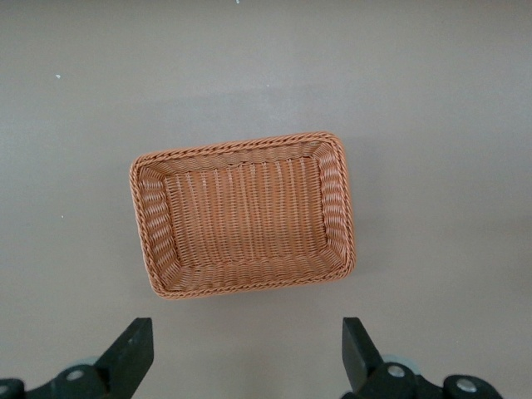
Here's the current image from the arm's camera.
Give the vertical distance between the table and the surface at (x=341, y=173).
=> 7.3 centimetres
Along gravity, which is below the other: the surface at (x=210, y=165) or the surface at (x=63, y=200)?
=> The surface at (x=63, y=200)
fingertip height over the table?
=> 41.5 centimetres
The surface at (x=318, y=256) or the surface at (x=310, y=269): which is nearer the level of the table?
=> The surface at (x=318, y=256)
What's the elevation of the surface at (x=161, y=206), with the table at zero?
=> 2.9 centimetres
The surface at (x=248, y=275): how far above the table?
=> 4.3 centimetres
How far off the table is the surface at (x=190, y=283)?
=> 4.7 centimetres
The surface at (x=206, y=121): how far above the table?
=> 0.0 centimetres
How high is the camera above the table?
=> 56.8 centimetres
